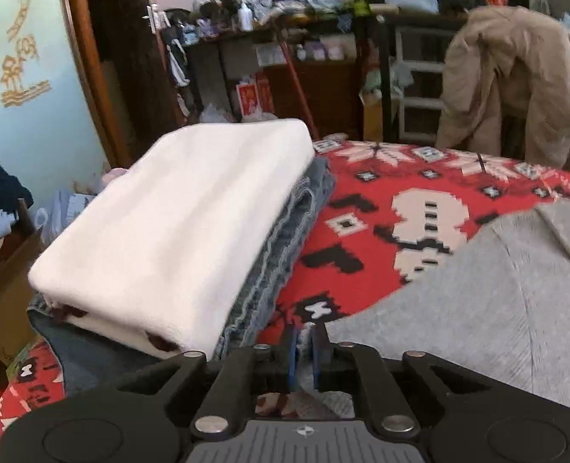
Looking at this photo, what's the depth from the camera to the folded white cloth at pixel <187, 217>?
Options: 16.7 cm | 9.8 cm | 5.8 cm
16.7 cm

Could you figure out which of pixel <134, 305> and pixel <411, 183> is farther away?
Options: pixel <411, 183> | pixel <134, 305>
pixel <411, 183>

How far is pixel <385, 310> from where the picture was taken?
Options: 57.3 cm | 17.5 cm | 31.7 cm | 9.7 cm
17.5 cm

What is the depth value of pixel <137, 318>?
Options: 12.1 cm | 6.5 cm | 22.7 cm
12.1 cm

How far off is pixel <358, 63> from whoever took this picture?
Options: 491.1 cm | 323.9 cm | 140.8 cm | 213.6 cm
140.8 cm

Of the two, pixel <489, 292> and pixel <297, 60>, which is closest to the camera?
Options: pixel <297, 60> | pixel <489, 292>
pixel <489, 292>

